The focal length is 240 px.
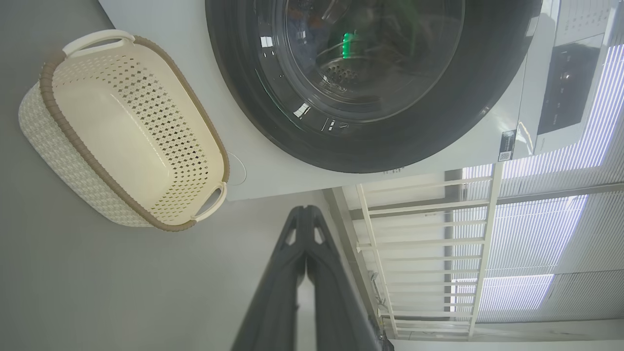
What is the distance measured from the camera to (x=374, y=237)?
1.773 m

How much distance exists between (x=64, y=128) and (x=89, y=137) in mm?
166

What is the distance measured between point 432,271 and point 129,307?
2.075 metres

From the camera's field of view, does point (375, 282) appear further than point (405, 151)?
Yes

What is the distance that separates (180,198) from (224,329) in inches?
13.91

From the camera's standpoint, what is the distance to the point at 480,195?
1.435 metres

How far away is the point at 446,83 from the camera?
0.352m

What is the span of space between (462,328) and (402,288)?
92.1cm

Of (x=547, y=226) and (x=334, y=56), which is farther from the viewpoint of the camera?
(x=547, y=226)

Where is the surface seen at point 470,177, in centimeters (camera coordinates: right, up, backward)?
(94.2, -3.5, -137.7)

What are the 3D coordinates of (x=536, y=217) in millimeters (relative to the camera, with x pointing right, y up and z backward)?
(1464, -297, -1472)

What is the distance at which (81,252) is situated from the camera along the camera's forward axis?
0.333 metres

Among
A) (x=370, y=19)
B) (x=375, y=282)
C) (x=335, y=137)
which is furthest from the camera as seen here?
(x=375, y=282)

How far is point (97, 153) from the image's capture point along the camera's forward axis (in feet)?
1.236

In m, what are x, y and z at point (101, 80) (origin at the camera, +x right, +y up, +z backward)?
(-0.330, 0.143, -0.353)

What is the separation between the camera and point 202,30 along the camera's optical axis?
1.246ft

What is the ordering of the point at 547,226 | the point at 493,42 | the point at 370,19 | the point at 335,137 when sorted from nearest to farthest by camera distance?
the point at 493,42
the point at 370,19
the point at 335,137
the point at 547,226

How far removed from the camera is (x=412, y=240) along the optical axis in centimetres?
174.2

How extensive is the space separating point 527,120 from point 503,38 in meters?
0.165

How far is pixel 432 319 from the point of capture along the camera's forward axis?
231.5 cm

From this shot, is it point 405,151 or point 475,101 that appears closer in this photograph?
point 475,101

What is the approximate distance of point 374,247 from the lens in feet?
5.980

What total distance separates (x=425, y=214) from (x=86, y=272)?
1.679 metres
